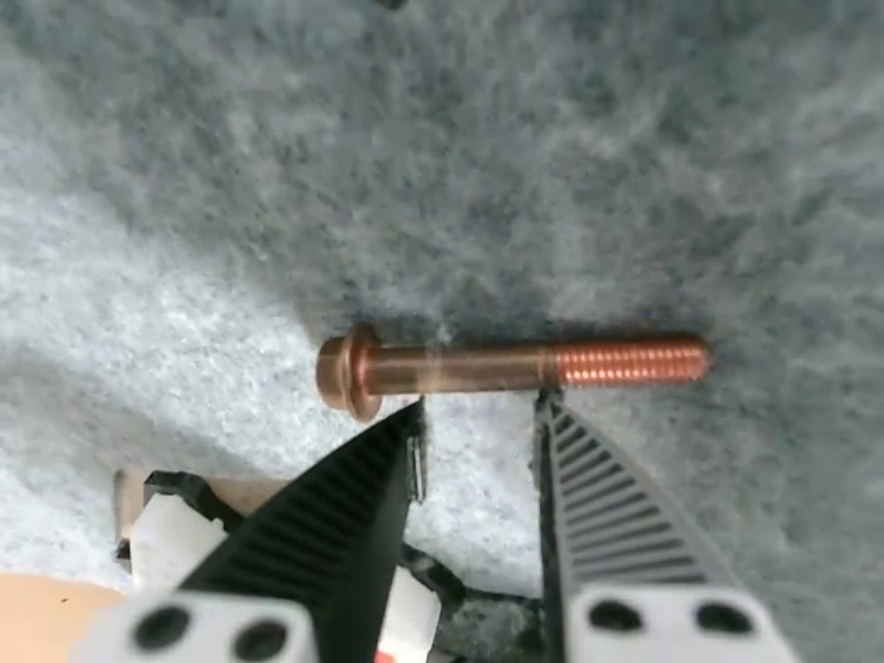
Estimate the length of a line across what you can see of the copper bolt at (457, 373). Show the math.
Actual span ~ 7.4 cm
Endpoints: (316, 373), (703, 373)
Apparent span = 703 - 316 = 387 px
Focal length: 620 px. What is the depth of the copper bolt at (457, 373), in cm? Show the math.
Depth = focal length * actual span / apparent span = 620 * 7.4 / 387 = 11.9 cm
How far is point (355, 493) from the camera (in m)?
0.106
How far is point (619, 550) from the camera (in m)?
0.086
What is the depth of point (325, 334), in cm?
14.2
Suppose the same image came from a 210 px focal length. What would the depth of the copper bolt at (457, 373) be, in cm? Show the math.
Depth = focal length * actual span / apparent span = 210 * 7.4 / 387 = 4.0 cm
